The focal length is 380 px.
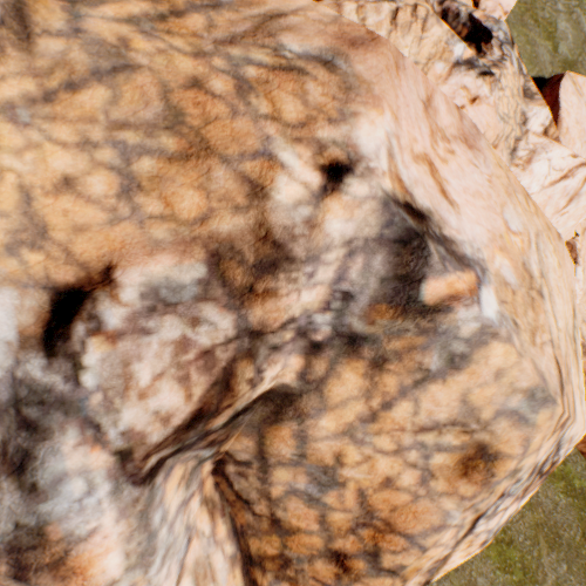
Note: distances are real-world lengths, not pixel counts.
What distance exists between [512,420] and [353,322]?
183cm

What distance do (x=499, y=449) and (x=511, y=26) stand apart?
1662 centimetres

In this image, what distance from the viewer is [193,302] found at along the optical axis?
253 centimetres

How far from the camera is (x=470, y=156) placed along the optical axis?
428 cm

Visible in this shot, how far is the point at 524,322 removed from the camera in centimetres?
359

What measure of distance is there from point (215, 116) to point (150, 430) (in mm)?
2207

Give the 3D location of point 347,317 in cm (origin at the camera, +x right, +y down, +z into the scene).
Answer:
(45, 21, 311)

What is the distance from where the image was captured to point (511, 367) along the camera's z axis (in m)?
3.27

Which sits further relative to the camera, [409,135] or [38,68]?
[409,135]

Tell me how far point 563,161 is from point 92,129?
10083 mm

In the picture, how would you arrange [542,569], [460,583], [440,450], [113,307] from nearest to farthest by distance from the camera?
[113,307] → [440,450] → [460,583] → [542,569]

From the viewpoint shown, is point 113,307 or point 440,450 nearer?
point 113,307

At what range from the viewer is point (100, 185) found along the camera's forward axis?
242 cm

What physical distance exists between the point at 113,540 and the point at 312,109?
3.43m

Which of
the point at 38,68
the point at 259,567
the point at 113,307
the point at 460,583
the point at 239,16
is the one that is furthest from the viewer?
the point at 460,583

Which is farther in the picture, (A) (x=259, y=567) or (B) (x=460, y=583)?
(B) (x=460, y=583)

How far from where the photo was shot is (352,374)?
3323 mm

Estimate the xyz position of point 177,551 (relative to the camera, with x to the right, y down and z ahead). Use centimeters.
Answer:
(-105, 235, 325)

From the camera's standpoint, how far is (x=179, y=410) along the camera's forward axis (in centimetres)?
269

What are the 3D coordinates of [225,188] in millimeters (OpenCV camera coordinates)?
(-448, -686, 2524)

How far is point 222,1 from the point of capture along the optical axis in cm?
314

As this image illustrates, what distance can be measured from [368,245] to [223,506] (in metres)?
3.11

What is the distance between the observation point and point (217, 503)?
3829 millimetres
